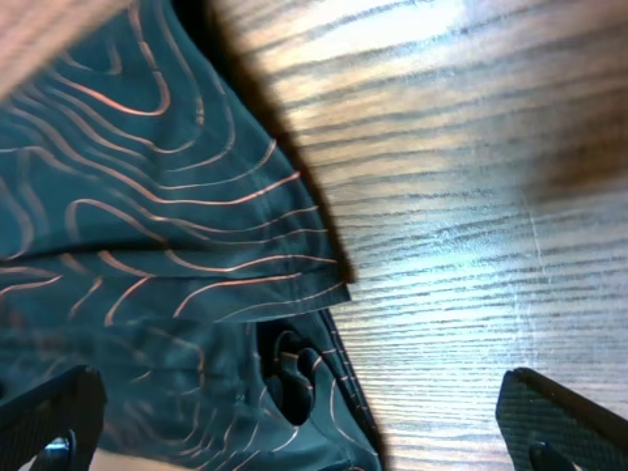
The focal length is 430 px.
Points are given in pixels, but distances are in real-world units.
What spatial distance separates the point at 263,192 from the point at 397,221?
4.5 centimetres

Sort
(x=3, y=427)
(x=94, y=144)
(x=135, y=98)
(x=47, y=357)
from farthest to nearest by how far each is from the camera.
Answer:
(x=47, y=357) → (x=94, y=144) → (x=135, y=98) → (x=3, y=427)

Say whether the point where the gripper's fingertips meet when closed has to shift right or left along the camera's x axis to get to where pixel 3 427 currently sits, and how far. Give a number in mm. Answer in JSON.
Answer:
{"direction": "left", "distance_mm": 44}

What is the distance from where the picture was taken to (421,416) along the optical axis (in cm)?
17.5

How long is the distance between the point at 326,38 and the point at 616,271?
10.1 centimetres

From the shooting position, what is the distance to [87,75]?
0.146 metres

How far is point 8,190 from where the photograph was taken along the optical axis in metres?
0.199

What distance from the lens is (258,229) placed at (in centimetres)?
15.2

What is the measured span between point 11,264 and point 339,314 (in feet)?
0.643

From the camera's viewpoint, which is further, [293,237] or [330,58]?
[293,237]

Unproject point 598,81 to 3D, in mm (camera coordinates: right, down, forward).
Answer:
(64, -35, 97)

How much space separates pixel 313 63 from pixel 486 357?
0.112 m

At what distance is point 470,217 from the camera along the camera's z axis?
0.409 ft

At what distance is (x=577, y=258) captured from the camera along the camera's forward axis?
0.119 meters

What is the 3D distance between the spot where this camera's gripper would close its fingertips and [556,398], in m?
0.050

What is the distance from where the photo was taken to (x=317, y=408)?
0.623 feet

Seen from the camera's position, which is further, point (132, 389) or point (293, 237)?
point (132, 389)

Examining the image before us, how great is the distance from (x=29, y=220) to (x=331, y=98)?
0.172 meters

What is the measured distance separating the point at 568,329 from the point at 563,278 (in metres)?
0.019

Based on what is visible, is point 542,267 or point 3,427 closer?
point 3,427

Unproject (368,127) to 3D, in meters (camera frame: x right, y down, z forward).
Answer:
(0.015, -0.031, 0.122)

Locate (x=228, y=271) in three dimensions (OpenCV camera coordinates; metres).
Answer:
(-0.033, 0.014, 0.164)

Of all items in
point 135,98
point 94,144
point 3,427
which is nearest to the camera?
point 3,427

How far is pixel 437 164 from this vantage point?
0.395ft

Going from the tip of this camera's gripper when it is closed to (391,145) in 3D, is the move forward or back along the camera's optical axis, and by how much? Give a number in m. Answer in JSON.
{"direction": "forward", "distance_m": 0.028}

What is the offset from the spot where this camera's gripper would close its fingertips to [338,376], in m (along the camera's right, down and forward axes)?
(0.013, 0.025, 0.084)

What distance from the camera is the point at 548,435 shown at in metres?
0.079
